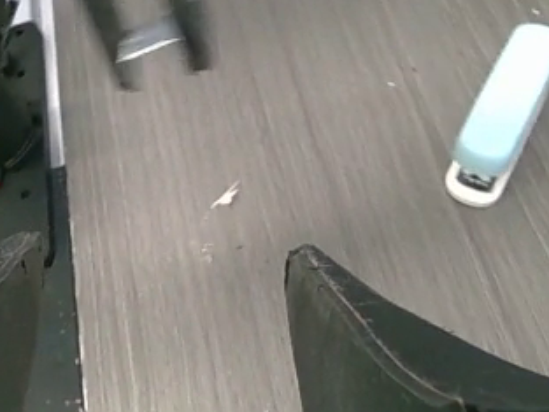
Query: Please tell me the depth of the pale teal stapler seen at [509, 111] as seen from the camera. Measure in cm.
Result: 34.8 centimetres
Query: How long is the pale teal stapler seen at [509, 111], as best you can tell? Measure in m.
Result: 0.108 metres
